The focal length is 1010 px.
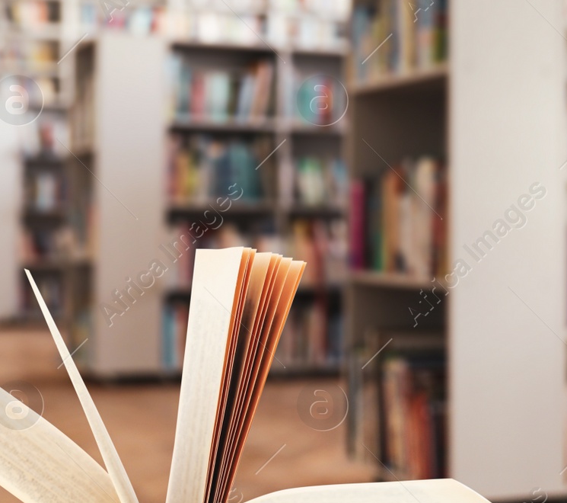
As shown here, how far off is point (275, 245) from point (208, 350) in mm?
4149

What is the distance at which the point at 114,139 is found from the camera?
168 inches

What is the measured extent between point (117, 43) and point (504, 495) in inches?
108

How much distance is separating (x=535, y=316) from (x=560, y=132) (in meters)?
0.41

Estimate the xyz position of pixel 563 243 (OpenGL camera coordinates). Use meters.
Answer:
(0.62, 0.02, -2.35)

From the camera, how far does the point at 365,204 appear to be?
263 cm

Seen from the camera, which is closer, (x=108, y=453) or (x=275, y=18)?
(x=108, y=453)

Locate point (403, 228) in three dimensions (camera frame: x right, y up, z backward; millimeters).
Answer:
(283, 55, -2461)

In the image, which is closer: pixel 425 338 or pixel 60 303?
pixel 425 338

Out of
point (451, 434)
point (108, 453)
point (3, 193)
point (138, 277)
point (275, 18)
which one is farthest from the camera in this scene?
point (275, 18)

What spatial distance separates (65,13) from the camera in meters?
7.64

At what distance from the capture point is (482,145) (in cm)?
227

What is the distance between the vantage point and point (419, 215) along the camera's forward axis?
240cm

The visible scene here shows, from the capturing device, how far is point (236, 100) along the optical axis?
469cm

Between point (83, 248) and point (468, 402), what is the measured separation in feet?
8.17

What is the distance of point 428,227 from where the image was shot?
2.37 meters

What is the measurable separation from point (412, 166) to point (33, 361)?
2.76 m

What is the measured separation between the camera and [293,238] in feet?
15.5

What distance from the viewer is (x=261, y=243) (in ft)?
15.3

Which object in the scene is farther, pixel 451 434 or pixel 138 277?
pixel 138 277

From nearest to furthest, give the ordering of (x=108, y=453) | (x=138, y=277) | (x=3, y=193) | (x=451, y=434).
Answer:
(x=108, y=453), (x=451, y=434), (x=138, y=277), (x=3, y=193)

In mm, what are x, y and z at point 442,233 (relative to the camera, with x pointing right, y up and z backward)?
(350, 40, -2311)

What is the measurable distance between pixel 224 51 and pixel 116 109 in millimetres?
688
